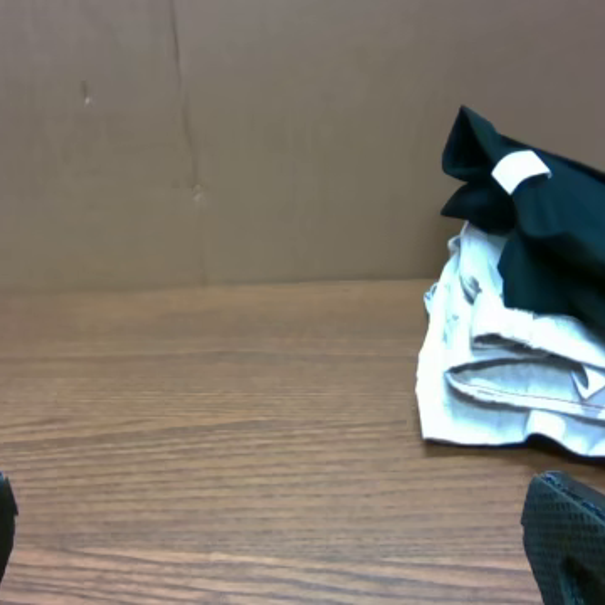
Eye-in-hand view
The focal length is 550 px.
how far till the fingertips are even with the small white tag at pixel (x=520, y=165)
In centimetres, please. 30.0 centimetres
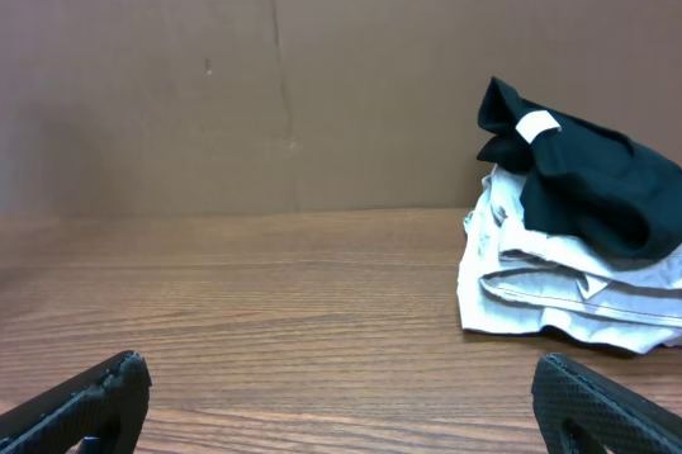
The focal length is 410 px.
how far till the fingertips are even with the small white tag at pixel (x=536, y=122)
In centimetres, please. 29.8 centimetres
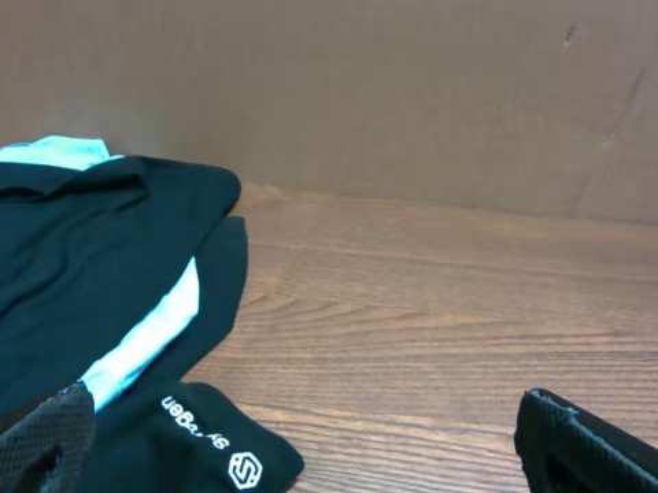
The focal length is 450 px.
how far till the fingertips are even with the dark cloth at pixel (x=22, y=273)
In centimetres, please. 25.2 centimetres
